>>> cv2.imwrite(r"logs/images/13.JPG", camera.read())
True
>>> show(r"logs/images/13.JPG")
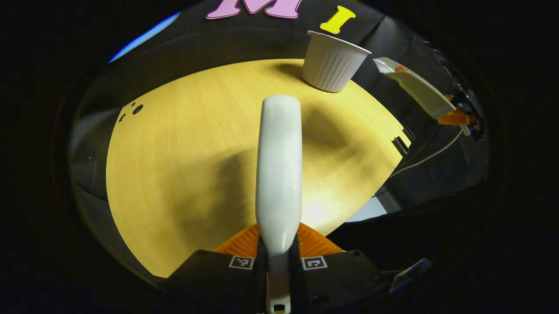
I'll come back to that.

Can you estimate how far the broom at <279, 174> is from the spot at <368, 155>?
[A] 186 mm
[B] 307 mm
B
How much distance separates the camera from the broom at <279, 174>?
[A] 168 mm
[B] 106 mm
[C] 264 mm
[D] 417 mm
B
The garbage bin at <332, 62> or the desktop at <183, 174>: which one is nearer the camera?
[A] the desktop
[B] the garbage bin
A
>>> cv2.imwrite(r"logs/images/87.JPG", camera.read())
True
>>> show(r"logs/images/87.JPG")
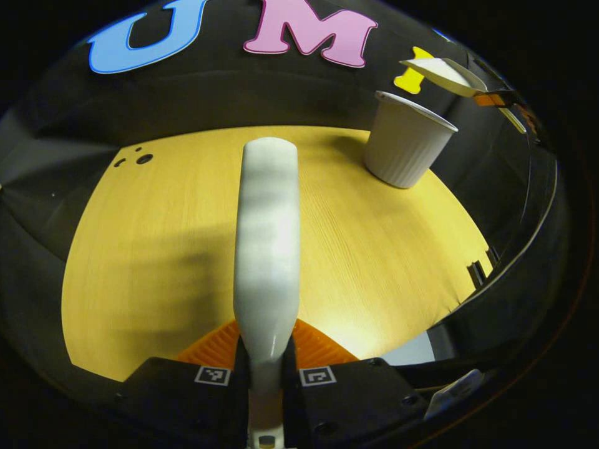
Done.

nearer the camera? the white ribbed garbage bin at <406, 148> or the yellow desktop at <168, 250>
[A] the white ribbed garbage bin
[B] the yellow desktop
B
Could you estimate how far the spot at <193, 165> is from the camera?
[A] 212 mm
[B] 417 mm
B
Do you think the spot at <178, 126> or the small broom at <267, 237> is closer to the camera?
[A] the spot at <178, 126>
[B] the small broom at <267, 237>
B
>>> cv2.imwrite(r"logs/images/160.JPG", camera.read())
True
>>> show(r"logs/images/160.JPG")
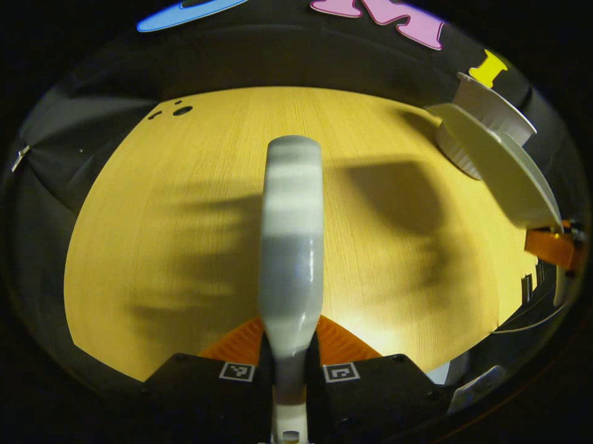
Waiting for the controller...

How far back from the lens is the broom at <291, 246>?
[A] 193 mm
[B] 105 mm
B
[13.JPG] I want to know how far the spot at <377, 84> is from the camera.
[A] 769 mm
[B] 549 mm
B
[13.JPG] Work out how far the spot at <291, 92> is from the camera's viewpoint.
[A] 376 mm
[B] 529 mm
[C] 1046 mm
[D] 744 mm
A
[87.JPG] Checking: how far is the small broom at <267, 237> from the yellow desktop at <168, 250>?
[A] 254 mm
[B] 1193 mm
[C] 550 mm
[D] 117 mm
A
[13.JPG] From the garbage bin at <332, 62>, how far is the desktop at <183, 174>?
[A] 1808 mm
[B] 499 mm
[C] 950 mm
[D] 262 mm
B
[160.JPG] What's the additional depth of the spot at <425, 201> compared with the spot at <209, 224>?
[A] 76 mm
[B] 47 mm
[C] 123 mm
B
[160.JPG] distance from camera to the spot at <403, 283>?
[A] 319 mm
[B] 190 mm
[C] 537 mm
B
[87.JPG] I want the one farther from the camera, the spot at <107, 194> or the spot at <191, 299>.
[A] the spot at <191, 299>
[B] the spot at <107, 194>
B
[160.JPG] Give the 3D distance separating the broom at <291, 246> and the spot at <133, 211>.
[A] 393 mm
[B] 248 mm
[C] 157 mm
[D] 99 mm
B
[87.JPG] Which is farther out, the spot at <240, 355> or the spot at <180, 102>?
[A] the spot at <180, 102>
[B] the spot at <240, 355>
A
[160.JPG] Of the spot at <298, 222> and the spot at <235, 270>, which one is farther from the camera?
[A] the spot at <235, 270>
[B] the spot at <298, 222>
A
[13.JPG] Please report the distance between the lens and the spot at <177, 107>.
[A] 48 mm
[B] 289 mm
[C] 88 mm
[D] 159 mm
B
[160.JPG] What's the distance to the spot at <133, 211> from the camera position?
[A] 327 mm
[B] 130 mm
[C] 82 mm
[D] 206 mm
D
